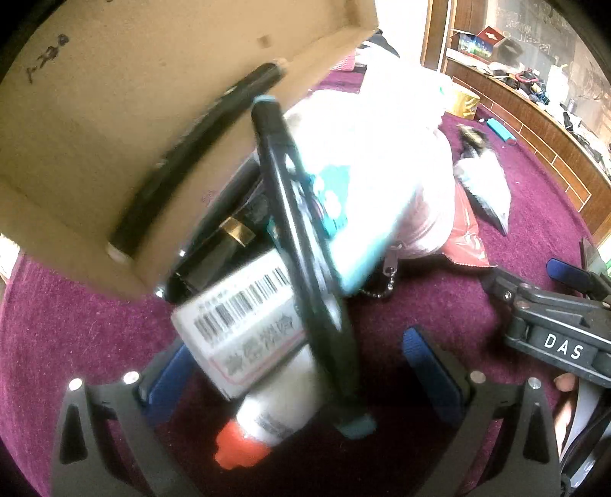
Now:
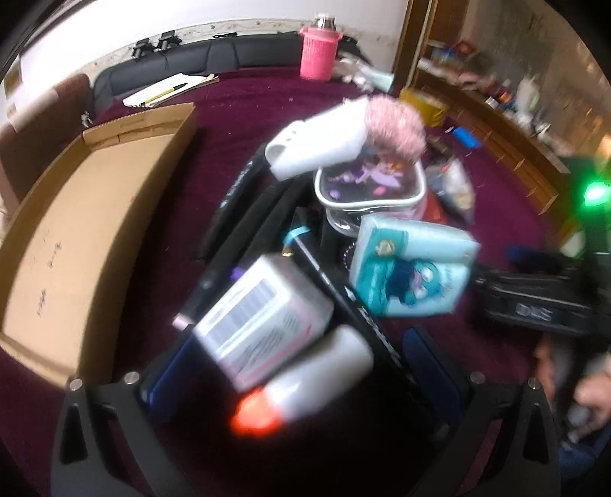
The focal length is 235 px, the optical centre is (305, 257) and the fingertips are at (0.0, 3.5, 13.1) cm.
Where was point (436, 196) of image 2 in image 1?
[470, 196]
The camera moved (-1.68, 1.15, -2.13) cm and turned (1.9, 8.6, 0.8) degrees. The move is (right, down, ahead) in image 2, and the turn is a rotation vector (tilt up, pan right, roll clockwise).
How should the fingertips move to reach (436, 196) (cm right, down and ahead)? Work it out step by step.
Match in image 1: (470, 196)
Lens distortion: too large to triangulate
Estimated depth: about 18.8 cm
Right of the camera: about 12.1 cm
Down from the camera: about -5.6 cm
From the fingertips = (right, down, depth) - fingertips = (12.1, -5.6, 18.8) - (0.0, 3.5, 13.1) = (12.1, -9.1, 5.7) cm
Between the fingers? no
